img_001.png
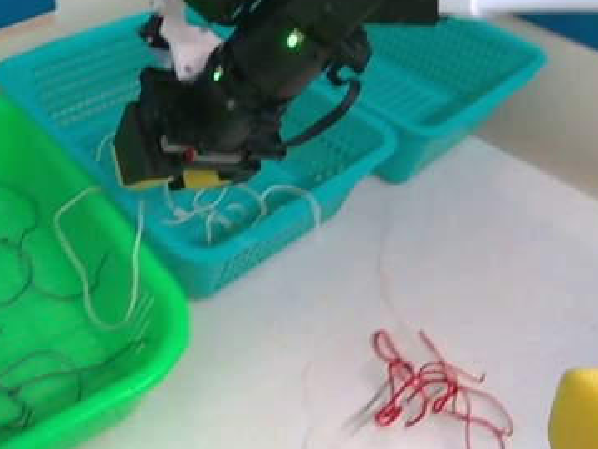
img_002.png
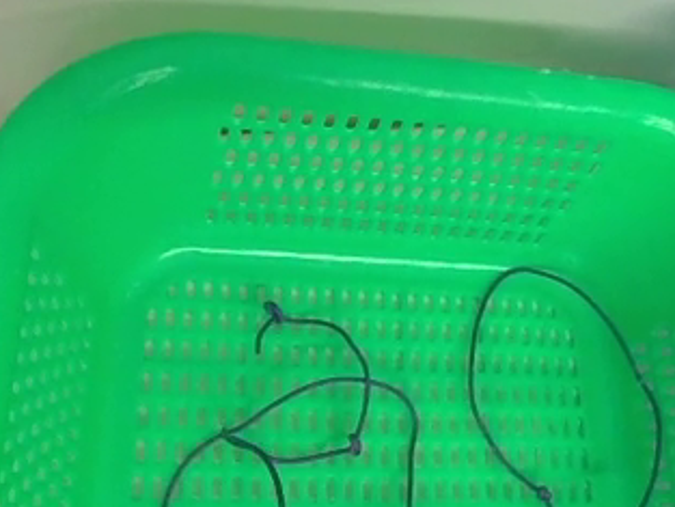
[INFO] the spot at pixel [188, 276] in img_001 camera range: 539 mm
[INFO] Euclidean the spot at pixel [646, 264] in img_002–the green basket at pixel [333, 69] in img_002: 144 mm
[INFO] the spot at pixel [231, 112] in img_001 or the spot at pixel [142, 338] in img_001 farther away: the spot at pixel [142, 338] in img_001
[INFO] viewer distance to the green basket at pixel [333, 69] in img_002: 255 mm
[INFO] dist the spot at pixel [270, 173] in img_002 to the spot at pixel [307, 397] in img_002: 83 mm
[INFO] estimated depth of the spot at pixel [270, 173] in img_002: 289 mm
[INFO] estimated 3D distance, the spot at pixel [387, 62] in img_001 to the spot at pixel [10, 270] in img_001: 576 mm
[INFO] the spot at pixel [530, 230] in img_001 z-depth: 717 mm
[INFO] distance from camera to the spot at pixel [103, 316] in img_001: 548 mm
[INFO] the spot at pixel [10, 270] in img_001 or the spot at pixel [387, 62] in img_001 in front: the spot at pixel [10, 270] in img_001
